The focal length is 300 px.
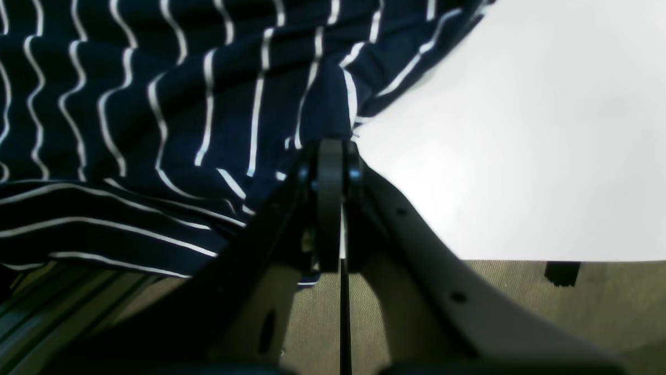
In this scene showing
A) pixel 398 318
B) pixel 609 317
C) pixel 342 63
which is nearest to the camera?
pixel 398 318

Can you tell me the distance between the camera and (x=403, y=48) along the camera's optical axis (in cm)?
14.8

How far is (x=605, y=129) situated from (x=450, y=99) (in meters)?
0.092

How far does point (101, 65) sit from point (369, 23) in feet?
0.487

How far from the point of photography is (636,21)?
157 mm

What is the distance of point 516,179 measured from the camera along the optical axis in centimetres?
18.0

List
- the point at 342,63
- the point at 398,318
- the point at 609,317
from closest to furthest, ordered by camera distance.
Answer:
the point at 398,318 < the point at 342,63 < the point at 609,317

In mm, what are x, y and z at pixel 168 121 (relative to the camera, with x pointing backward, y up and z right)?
(-172, 37, -92)

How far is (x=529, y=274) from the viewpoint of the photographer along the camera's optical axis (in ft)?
3.096

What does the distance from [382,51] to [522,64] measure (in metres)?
0.082

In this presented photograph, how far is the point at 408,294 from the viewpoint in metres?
0.066

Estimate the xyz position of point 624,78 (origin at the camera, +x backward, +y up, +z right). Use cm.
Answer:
(-16.5, 6.0, 16.1)

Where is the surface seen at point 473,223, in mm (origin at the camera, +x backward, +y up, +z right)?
(-187, -22, 87)

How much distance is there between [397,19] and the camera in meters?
0.146

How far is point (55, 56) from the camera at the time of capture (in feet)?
0.550

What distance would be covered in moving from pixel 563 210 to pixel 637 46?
0.097 m

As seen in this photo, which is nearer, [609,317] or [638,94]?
[638,94]

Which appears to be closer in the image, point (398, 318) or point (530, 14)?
point (398, 318)

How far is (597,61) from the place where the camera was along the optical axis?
16.3 cm

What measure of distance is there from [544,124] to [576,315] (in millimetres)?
1142

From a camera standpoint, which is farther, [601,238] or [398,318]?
[601,238]

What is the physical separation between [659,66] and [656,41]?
0.013m

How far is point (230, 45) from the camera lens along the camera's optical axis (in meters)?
0.161
